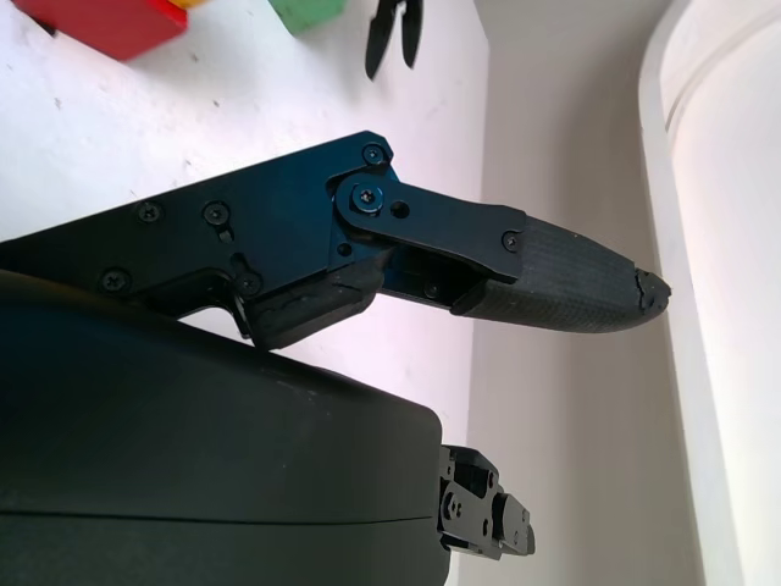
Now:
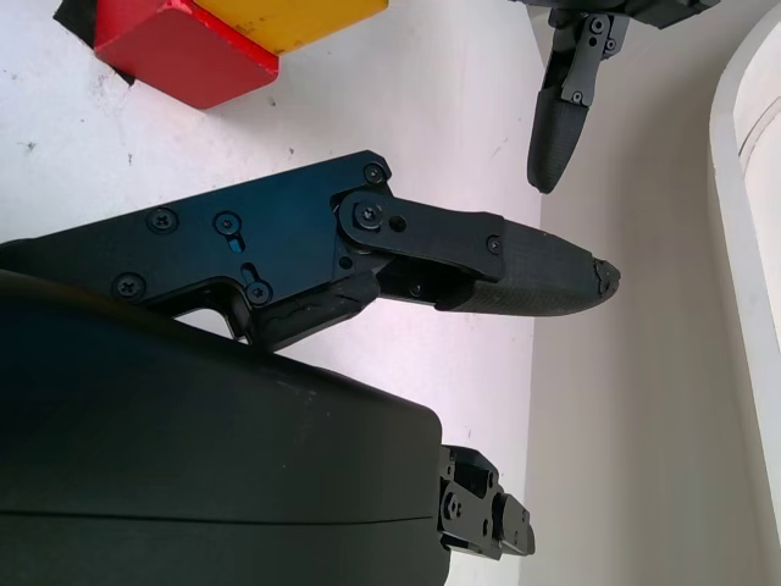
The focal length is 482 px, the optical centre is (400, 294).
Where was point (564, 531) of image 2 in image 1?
[513, 469]
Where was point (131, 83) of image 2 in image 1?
[52, 33]
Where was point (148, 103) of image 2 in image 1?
[71, 52]
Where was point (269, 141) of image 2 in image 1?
[192, 93]
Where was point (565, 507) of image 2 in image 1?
[514, 448]
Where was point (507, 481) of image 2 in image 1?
[449, 418]
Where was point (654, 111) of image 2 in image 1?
[591, 75]
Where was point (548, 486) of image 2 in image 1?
[498, 430]
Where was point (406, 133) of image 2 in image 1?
[334, 92]
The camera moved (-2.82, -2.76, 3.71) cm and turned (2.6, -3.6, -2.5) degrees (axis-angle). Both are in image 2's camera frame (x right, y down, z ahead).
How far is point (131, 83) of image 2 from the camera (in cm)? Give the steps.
Match in image 1: (52, 33)
Lens distortion: small
Corrected for the turn = (52, 33) rotated by (-2.6, 3.6, 2.5) degrees = (114, 57)
Disparity in y = 57 - 83 = -26 px
Pixels from centre = 57 - 294 = -237 px
Depth = (focal length * move down - pixels from centre * move ahead) / disparity = (482 * (-2.76) - (-237) * 3.71) / (-26) = (-1330.32 - (-879.27)) / (-26) = -451.05 / (-26) = 17.3 cm
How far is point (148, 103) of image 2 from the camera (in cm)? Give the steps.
Match in image 1: (71, 52)
Lens distortion: small
Corrected for the turn = (71, 52) rotated by (-2.6, 3.6, 2.5) degrees = (130, 75)
Disparity in y = 75 - 103 = -28 px
Pixels from centre = 75 - 294 = -219 px
Depth = (focal length * move down - pixels from centre * move ahead) / disparity = (482 * (-2.76) - (-219) * 3.71) / (-28) = (-1330.32 - (-812.49)) / (-28) = -517.83 / (-28) = 18.5 cm
